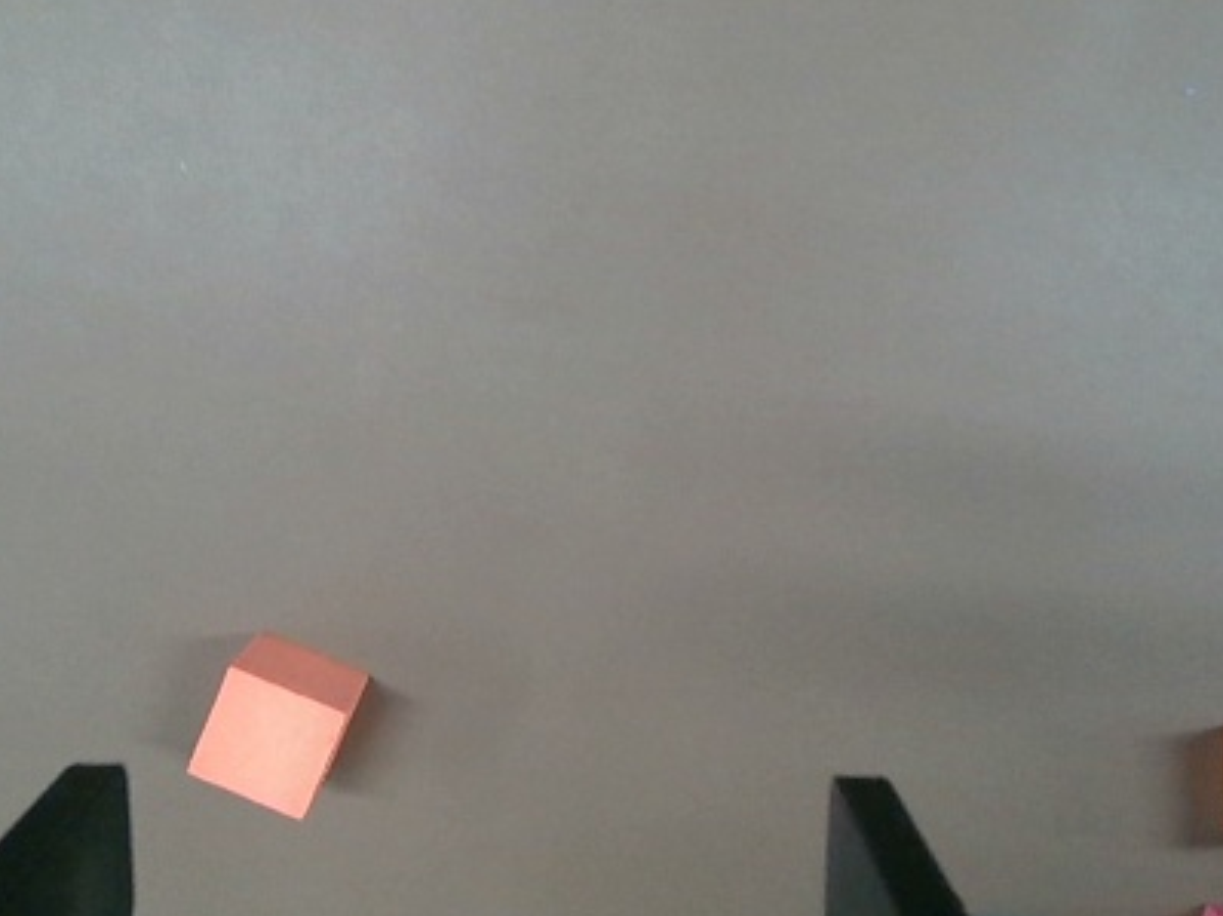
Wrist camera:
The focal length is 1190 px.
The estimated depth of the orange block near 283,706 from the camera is 23 in.
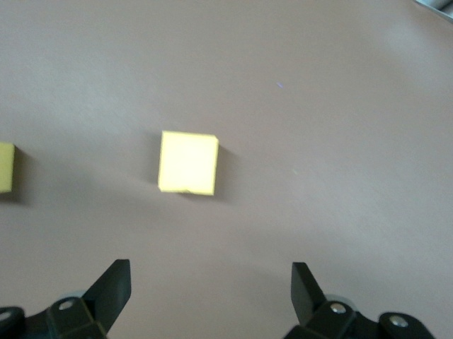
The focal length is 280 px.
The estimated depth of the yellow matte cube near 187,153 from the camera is 12 in.
